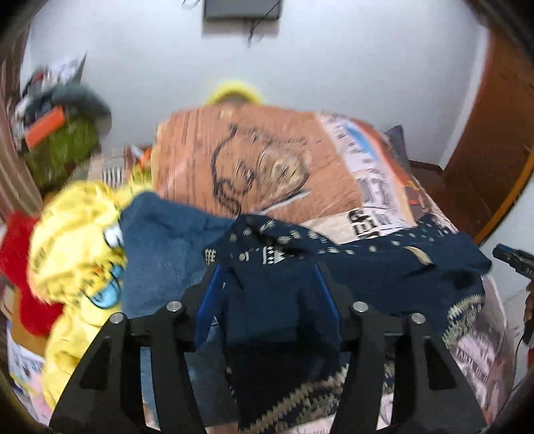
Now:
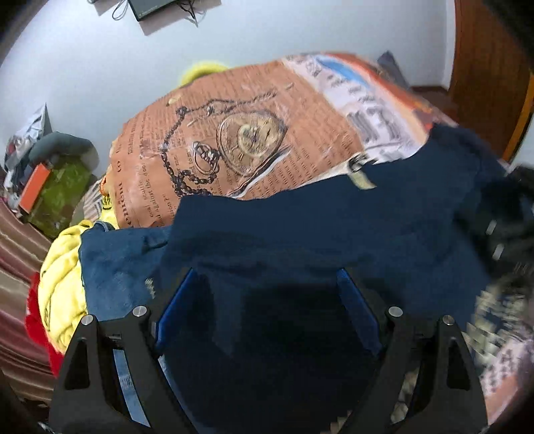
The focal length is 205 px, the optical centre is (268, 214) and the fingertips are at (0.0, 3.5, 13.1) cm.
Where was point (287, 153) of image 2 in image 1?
[306, 193]
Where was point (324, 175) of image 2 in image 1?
[331, 217]
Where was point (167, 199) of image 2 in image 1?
[205, 196]
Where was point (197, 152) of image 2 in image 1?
[240, 168]
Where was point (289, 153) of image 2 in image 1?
[308, 194]
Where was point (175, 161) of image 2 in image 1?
[221, 169]
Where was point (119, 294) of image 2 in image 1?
[174, 256]
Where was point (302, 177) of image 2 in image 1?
[315, 214]
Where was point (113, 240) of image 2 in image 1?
[179, 211]
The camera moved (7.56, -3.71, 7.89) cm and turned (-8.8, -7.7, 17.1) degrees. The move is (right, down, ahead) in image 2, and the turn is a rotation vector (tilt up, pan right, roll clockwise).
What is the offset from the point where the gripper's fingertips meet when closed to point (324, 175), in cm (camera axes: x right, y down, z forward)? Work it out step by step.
Same point in image 1: (331, 217)
Lens distortion: small
With the camera's turn undone = (331, 217) rotated by (8.8, 7.7, -17.1) degrees = (357, 161)
Disparity in x = 357 − 324 = 33 px
Pixels from centre = 357 − 268 = 89 px
Depth = (focal length × move right − pixels from centre × move ahead) / disparity = (205 × 7.56 − 89 × 7.89) / 33 = (1549.8 − 702.21) / 33 = 847.59 / 33 = 25.7 cm
Right of the camera ≈ 7.3 cm
Down from the camera ≈ -5.2 cm
Offset = (right, down, depth) − fingertips = (7.3, -5.2, 25.7) − (0.0, 3.5, 13.1) = (7.3, -8.7, 12.6) cm
Between the fingers? no
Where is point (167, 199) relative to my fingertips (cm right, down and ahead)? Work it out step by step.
Same point in image 1: (205, 196)
Lens distortion: too large to triangulate
Depth by eye ≈ 28.9 cm
Right of the camera ≈ -15.5 cm
Down from the camera ≈ -2.4 cm
Offset = (right, down, depth) − fingertips = (-15.5, -2.4, 28.9) − (0.0, 3.5, 13.1) = (-15.5, -5.9, 15.8) cm
Between the fingers? no
